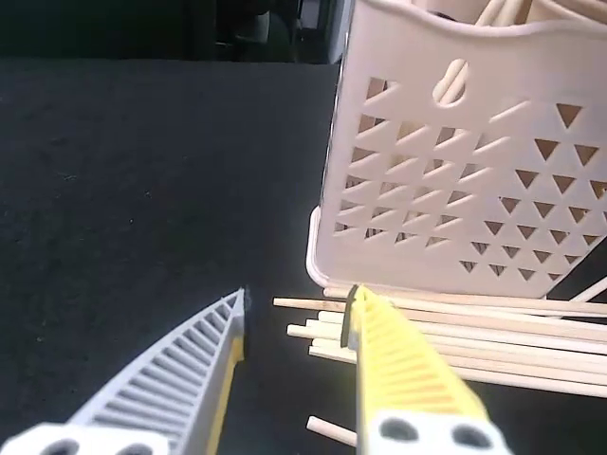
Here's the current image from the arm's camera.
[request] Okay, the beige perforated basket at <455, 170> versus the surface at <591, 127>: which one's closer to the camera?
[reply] surface at <591, 127>
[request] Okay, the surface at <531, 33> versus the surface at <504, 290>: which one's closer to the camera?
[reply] surface at <531, 33>
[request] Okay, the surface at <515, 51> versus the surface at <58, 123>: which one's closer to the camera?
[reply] surface at <515, 51>
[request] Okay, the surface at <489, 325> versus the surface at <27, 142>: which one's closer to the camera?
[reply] surface at <489, 325>
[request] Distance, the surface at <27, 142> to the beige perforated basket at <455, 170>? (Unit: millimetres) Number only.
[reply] 299
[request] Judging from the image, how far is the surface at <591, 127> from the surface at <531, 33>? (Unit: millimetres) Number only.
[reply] 47
